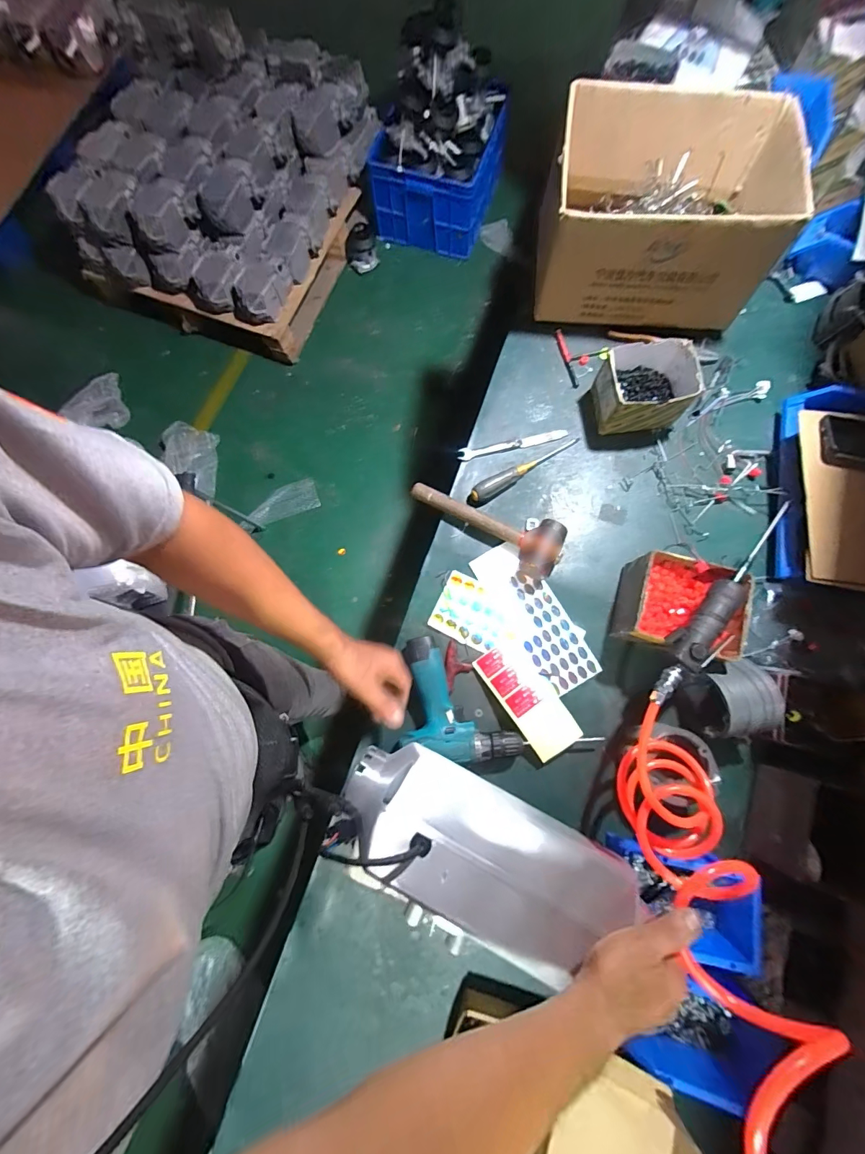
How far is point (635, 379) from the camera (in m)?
0.688
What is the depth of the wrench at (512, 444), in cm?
76.1
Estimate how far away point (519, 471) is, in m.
0.730
